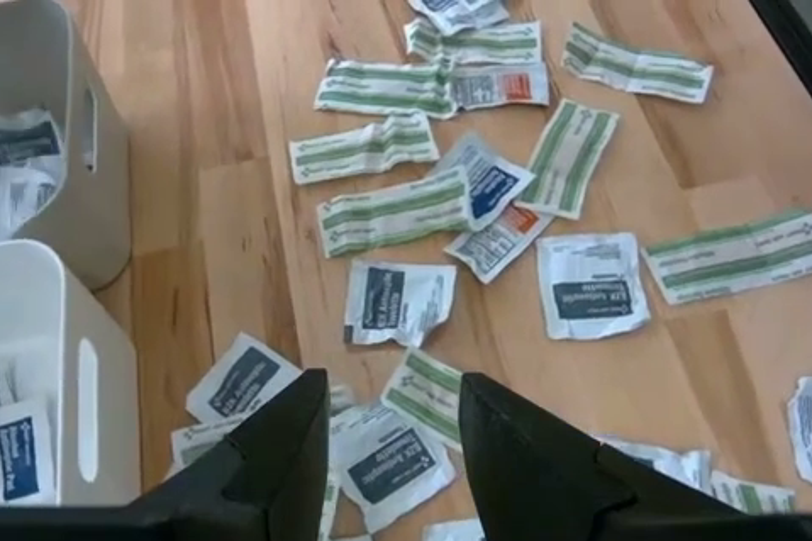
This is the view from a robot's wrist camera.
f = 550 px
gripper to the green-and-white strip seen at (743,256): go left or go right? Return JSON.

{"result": "right"}

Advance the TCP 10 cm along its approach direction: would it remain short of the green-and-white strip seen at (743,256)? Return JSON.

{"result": true}

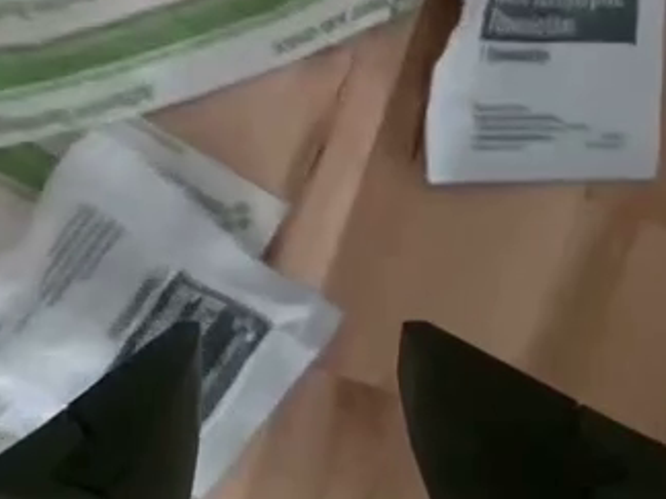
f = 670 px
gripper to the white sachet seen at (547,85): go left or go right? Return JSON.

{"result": "right"}

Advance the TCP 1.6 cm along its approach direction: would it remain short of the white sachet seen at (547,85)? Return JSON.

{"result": true}

